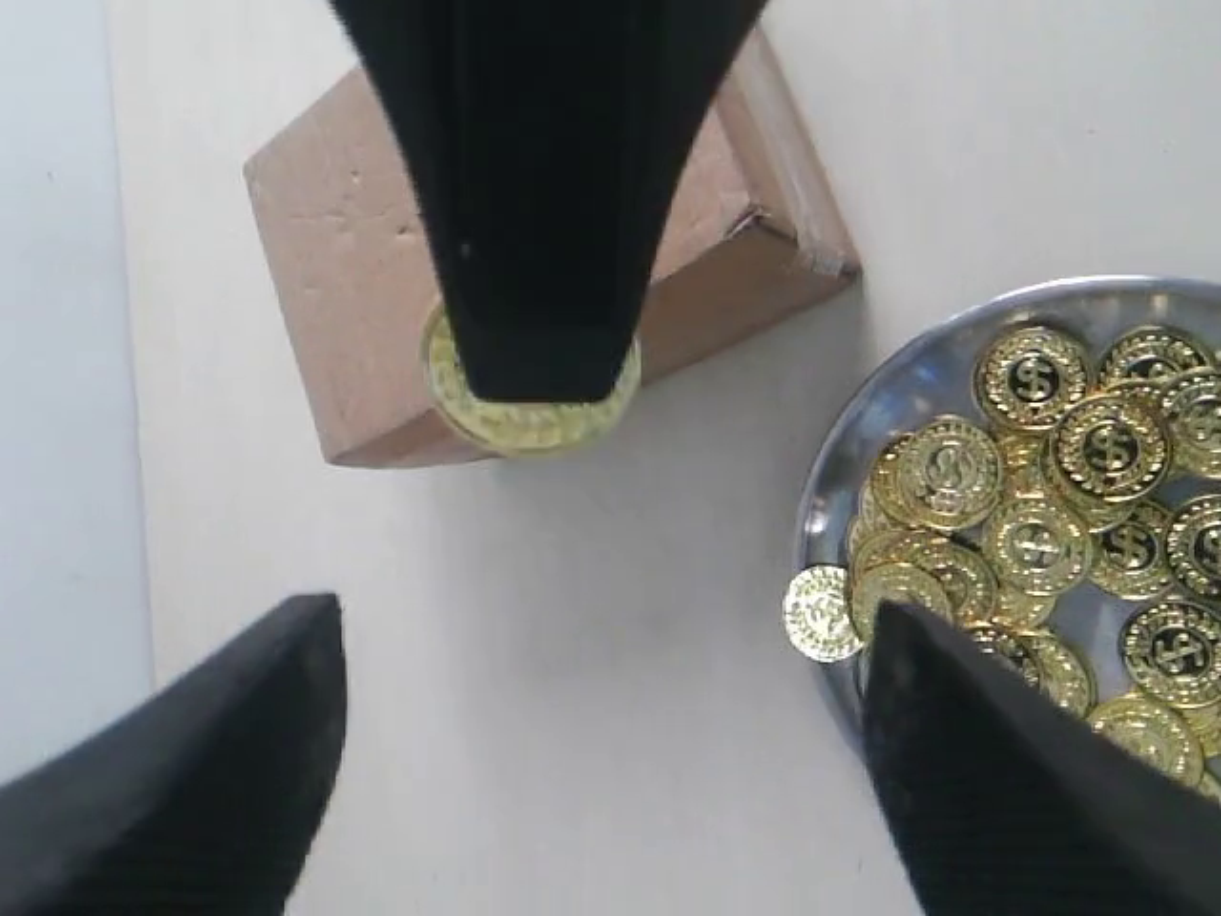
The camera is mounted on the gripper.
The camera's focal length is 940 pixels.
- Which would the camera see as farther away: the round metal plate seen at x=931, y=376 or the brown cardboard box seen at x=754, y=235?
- The round metal plate.
